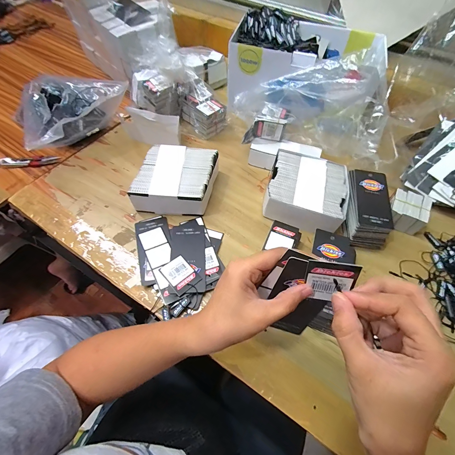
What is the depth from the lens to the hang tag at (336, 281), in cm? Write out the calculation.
Edges: (305, 278), (358, 278)
True size across the line of sight: about 4.3 cm
Apparent size = 358 - 305 = 53 px
Focal length: about 250 px
Distance from the camera = focal length * true size / apparent size = 250 * 4.3 / 53 = 20.3 cm
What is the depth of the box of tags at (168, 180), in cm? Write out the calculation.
Edges: (132, 181), (215, 181)
True size across the line of sight: about 13.5 cm
Apparent size = 215 - 132 = 83 px
Distance from the camera = focal length * true size / apparent size = 250 * 13.5 / 83 = 40.7 cm
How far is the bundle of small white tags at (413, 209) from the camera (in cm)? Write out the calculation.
Edges: (411, 191), (411, 235)
True size across the line of sight: about 7.0 cm
Apparent size = 235 - 191 = 44 px
Distance from the camera = focal length * true size / apparent size = 250 * 7.0 / 44 = 39.8 cm
